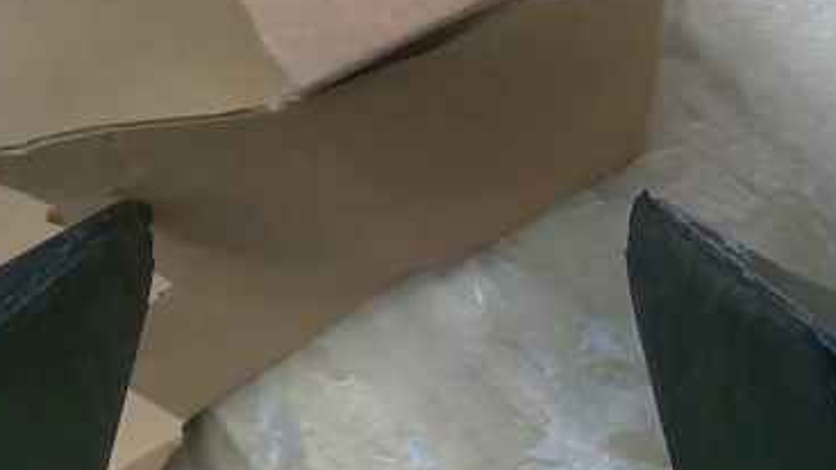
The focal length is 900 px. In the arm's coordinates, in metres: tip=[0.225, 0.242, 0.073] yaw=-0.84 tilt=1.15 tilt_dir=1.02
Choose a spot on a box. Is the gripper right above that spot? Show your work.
Box: at (319, 3)
Where the gripper would land: (473, 225)
Offset right in the image ≈ 0.022 m (as if seen from straight overhead; perspective puts the point's pixel left of the landing spot)
Offset up in the image ≈ 0.020 m
Image right, in the arm's axes = (cos(yaw), sin(yaw)) = (cos(-0.84), sin(-0.84)) = (0.667, -0.745)
Image up, in the arm's axes = (-sin(yaw), cos(yaw)) = (0.745, 0.667)
Move = offset right × image right + offset up × image up = 0.022 × (0.667, -0.745) + 0.020 × (0.745, 0.667) = (0.030, -0.003) m
Goal = tip + move = (0.225, 0.242) + (0.030, -0.003) = (0.255, 0.239) m
Distance to move = √(0.030² + (-0.003)²) = 0.030 m
Lined up (within 0.02 m)? 0.030 ≥ 0.02, so no
